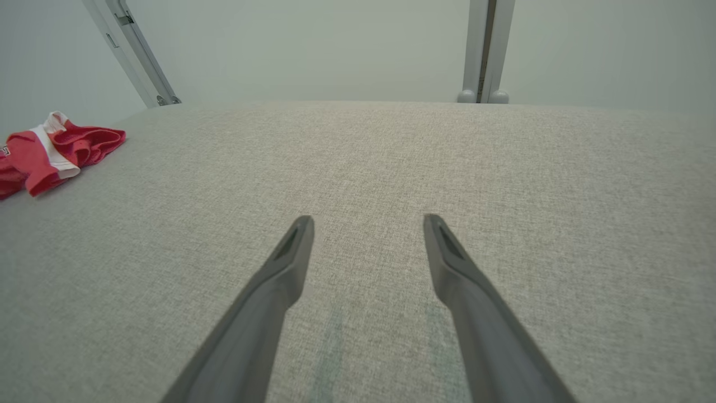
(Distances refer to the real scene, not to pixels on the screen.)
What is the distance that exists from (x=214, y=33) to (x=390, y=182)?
0.840m

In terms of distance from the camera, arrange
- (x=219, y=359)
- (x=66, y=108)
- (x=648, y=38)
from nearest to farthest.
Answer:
(x=219, y=359)
(x=648, y=38)
(x=66, y=108)

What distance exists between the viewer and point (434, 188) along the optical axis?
197mm

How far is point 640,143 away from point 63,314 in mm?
437

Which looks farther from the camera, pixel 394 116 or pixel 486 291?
pixel 394 116

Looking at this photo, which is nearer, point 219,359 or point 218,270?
point 219,359

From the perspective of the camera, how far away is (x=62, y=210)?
0.257 meters

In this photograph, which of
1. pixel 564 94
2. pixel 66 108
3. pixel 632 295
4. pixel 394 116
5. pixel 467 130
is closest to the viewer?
pixel 632 295

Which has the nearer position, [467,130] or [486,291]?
[486,291]

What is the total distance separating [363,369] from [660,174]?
0.233m

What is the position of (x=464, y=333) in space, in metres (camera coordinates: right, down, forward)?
(0.027, 0.034, 0.069)

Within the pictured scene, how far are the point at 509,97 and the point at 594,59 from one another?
159 mm

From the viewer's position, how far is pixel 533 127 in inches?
9.85

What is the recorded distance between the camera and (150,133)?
36.7 centimetres

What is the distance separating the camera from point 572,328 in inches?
4.69

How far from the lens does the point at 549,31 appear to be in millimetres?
514

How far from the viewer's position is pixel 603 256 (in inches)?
5.57

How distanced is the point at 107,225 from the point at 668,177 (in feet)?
1.399

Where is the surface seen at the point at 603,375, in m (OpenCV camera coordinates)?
(0.099, 0.071, 0.105)

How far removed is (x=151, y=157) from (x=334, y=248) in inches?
10.61

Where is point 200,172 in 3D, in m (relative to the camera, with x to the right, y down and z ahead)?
(-0.151, -0.026, 0.262)

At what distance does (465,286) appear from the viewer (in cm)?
7.5

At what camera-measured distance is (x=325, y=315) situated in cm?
14.0
